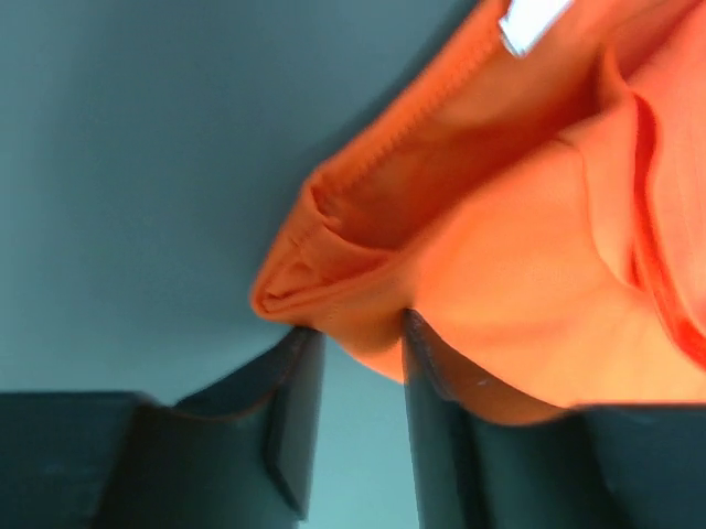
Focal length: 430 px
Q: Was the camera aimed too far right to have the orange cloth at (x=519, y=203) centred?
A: no
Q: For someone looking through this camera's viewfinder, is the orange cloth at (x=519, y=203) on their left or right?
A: right
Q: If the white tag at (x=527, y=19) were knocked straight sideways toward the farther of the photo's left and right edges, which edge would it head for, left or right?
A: left
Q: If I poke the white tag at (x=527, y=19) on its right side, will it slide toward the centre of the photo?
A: yes
